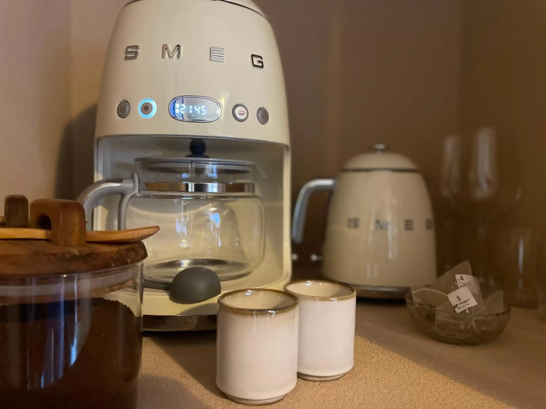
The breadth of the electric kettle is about 0.212 m.
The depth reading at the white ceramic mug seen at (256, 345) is 0.627 m.
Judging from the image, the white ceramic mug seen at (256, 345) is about 0.114 m long.
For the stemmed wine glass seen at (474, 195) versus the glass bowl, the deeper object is the stemmed wine glass.
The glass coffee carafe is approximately 0.244 m in width.
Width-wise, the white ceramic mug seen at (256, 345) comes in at 0.080 m.
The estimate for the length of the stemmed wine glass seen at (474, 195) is 0.249 m.
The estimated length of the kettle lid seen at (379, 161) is 0.099 m.
